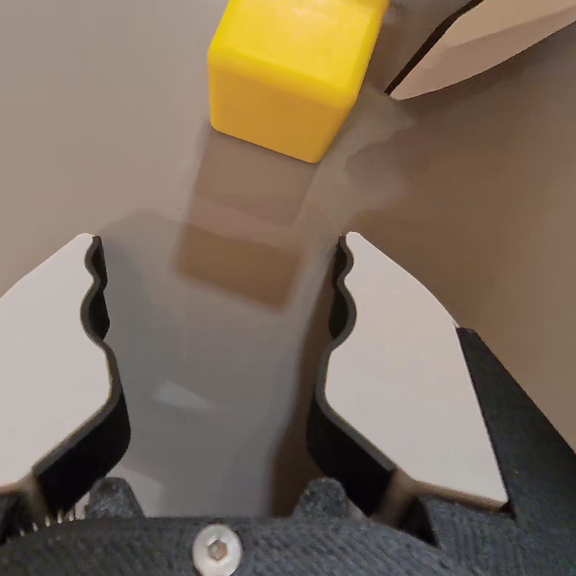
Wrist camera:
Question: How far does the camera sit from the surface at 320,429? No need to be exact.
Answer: ~8 cm

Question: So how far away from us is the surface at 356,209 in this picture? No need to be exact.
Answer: ~15 cm

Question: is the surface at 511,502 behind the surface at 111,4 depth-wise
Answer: no

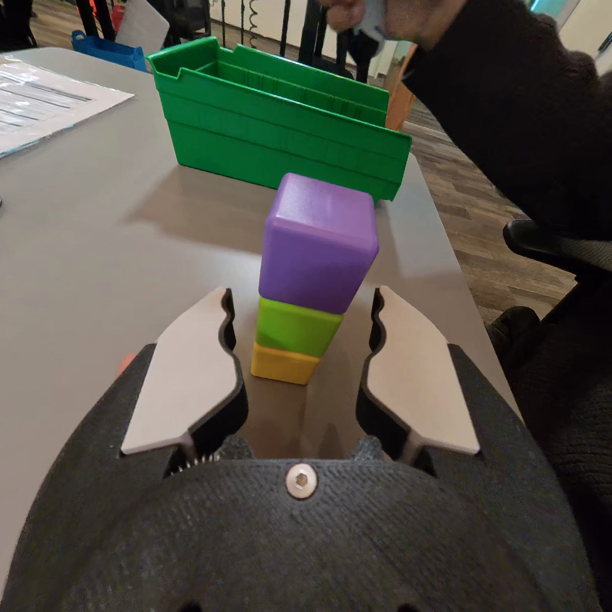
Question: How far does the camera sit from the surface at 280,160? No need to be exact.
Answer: ~31 cm

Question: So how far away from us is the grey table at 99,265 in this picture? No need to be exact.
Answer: ~21 cm

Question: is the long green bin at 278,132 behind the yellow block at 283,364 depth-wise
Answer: yes

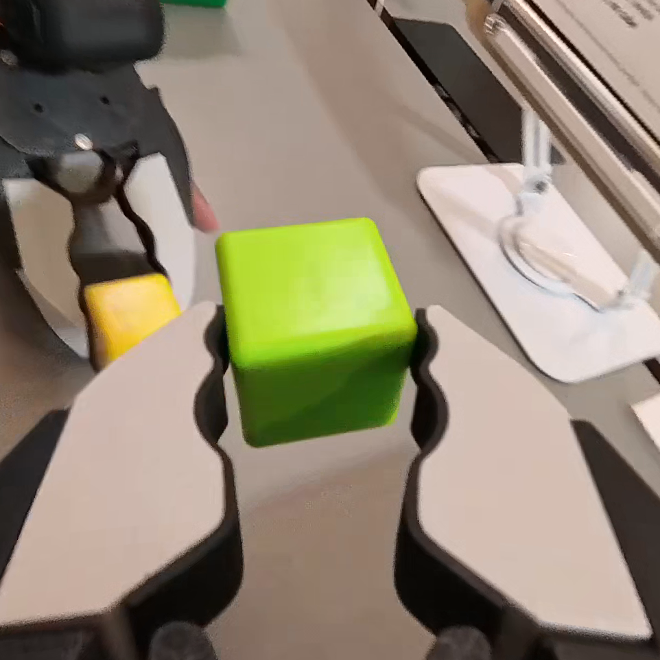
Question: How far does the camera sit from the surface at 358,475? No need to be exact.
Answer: ~31 cm

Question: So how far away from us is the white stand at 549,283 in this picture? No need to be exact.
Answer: ~46 cm

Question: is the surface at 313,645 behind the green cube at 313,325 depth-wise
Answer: yes

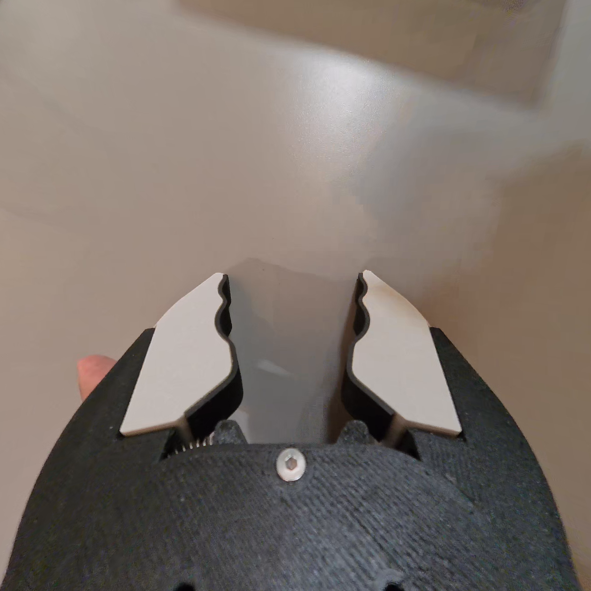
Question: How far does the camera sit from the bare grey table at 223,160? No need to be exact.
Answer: ~16 cm

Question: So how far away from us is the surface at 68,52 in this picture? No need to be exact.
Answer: ~17 cm

